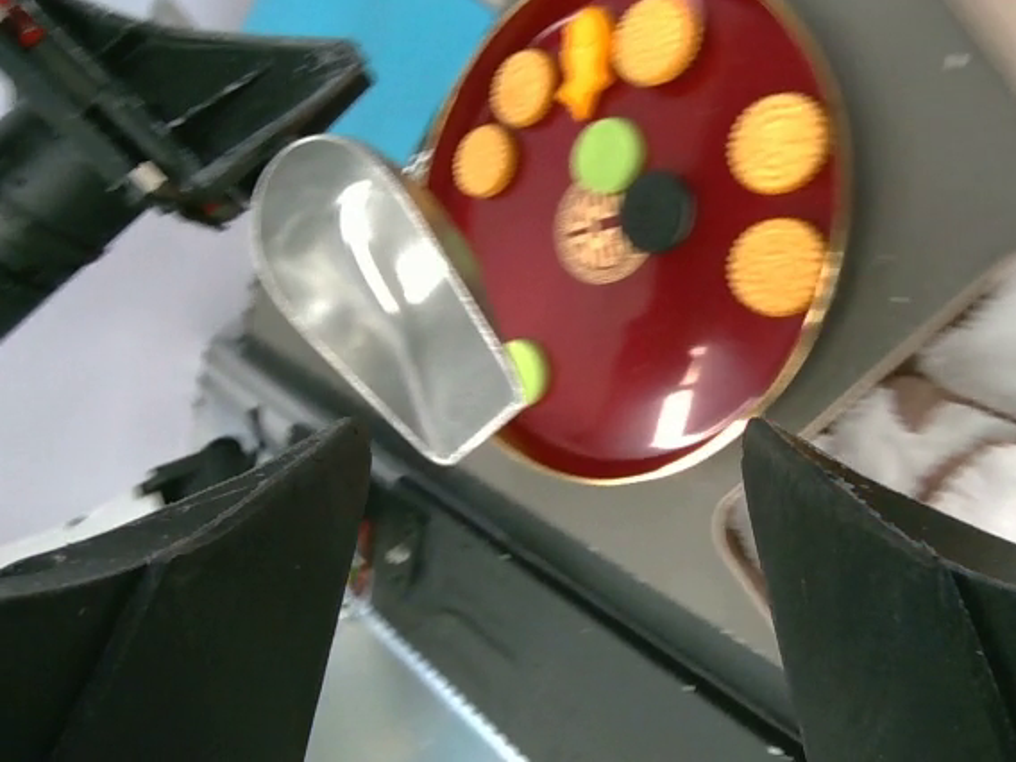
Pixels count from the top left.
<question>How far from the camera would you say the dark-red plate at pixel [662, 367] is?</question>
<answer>Somewhere near 39.4 centimetres.</answer>
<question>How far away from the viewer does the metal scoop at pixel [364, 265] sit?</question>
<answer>Roughly 29.3 centimetres from the viewpoint.</answer>
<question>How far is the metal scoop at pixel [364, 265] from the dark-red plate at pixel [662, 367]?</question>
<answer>17.7 centimetres or so.</answer>
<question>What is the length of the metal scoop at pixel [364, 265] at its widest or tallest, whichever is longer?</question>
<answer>13.7 centimetres, roughly.</answer>
